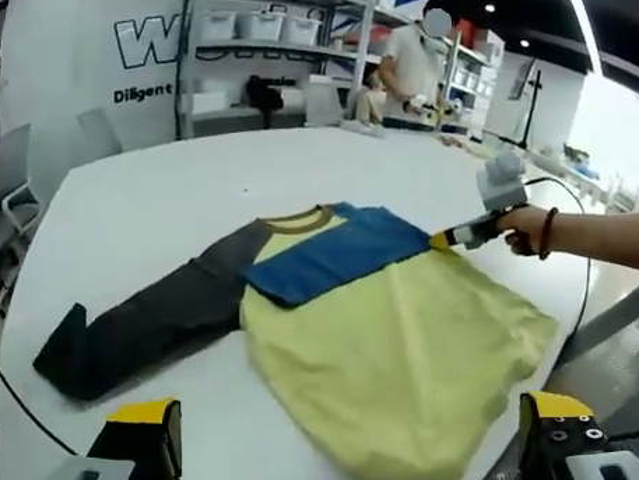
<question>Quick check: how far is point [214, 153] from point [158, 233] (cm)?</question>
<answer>47.4</answer>
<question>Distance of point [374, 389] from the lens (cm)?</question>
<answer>23.5</answer>
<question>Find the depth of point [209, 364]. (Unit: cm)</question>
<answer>24.7</answer>
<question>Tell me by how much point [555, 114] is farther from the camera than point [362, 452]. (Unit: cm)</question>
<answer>383.7</answer>
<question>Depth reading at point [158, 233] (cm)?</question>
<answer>43.6</answer>
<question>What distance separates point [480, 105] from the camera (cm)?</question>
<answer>423.5</answer>
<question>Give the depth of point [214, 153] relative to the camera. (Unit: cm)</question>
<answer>83.6</answer>
